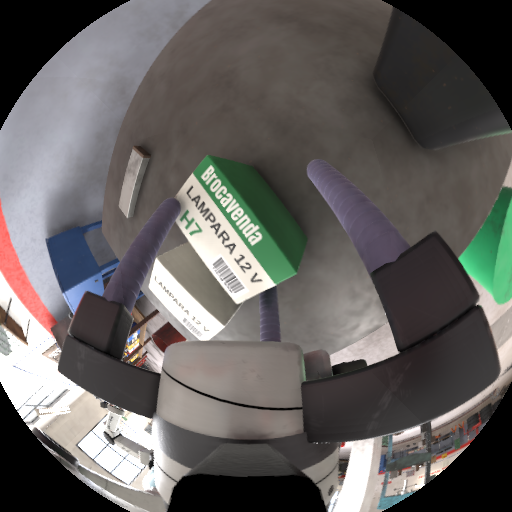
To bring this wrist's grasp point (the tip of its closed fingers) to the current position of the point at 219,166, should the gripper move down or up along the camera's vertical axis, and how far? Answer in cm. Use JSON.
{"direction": "up", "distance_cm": 2.8}

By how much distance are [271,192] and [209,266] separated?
92mm

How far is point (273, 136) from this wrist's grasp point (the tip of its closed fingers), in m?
0.095

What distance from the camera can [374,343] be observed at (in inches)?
34.53

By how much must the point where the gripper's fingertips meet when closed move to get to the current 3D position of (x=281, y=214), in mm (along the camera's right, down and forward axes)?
(26, -5, 7)

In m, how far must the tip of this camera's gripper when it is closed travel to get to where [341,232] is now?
0.094

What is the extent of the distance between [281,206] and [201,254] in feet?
0.286

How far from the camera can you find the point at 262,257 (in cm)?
11.1

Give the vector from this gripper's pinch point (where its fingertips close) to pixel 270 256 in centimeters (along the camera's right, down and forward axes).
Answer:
(1.3, 3.1, -2.9)

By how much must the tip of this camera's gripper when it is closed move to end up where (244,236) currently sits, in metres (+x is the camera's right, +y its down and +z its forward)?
(-0.003, 0.018, -0.027)

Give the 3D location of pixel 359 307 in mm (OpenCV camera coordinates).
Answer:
(127, 63, 178)

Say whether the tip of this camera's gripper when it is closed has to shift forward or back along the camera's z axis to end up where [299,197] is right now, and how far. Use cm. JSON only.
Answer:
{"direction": "forward", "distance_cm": 2.5}

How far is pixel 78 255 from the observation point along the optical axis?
630mm

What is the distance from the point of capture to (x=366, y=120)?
0.346 feet

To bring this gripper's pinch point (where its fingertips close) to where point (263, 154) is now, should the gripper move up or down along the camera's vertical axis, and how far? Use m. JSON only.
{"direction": "up", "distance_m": 0.075}

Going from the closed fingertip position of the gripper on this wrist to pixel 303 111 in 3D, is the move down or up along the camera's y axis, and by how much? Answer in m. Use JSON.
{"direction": "up", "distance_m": 0.114}

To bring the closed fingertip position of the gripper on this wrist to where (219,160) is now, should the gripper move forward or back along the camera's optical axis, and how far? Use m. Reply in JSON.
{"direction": "back", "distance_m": 0.031}

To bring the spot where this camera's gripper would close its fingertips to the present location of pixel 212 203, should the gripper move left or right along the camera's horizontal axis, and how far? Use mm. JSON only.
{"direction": "left", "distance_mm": 25}

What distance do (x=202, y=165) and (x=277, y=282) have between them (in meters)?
0.095

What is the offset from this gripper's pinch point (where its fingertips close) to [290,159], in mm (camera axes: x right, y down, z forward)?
(39, -65, 13)
